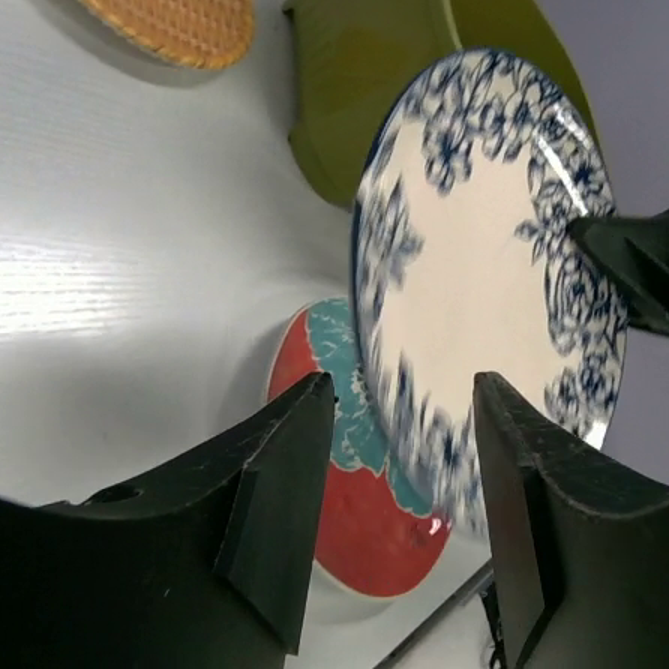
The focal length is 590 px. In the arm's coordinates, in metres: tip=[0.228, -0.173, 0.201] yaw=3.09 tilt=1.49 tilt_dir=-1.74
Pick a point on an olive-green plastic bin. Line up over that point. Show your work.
Olive-green plastic bin: pixel (375, 12)
Where the gripper would land: (29, 494)
Gap right in the picture ≈ 0.077 m
Gap up in the picture ≈ 0.344 m
Picture right, in the arm's axes = (cos(yaw), sin(yaw)) = (cos(3.09), sin(3.09)) = (-0.999, 0.052)
Picture up, in the arm's axes = (-sin(yaw), cos(yaw)) = (-0.052, -0.999)
Move = gap right * picture right + gap up * picture up = 0.077 * (-0.999, 0.052) + 0.344 * (-0.052, -0.999) = (-0.095, -0.340) m
Target = tip + move = (0.228, -0.173) + (-0.095, -0.340) = (0.133, -0.513) m
Length of the move = sqrt((-0.095)^2 + (-0.340)^2) = 0.353 m
Already lined up (within 0.02 m)? 0.353 >= 0.02, so no
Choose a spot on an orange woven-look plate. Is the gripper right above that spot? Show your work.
Orange woven-look plate: pixel (182, 2)
Where the gripper would land: (29, 494)
Gap right in the picture ≈ -0.015 m (as if seen from straight overhead; perspective puts the point's pixel right of the landing spot)
Gap up in the picture ≈ 0.324 m
Picture right, in the arm's axes = (cos(yaw), sin(yaw)) = (cos(3.09), sin(3.09)) = (-0.999, 0.052)
Picture up, in the arm's axes = (-sin(yaw), cos(yaw)) = (-0.052, -0.999)
Move = gap right * picture right + gap up * picture up = -0.015 * (-0.999, 0.052) + 0.324 * (-0.052, -0.999) = (-0.002, -0.324) m
Target = tip + move = (0.228, -0.173) + (-0.002, -0.324) = (0.226, -0.497) m
Length of the move = sqrt((-0.002)^2 + (-0.324)^2) = 0.324 m
Lined up (within 0.02 m)? 0.324 >= 0.02, so no
